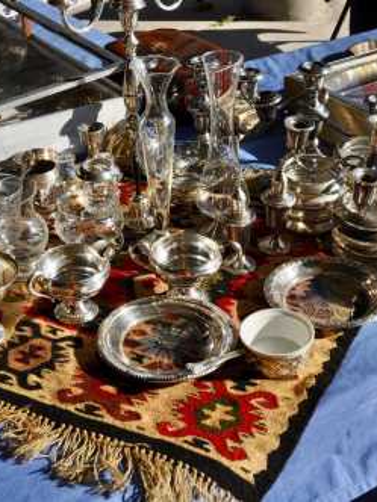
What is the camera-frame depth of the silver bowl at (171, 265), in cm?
107.0
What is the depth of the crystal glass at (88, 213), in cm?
114.8
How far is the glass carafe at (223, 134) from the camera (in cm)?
114.7
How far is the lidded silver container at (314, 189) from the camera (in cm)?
119.7
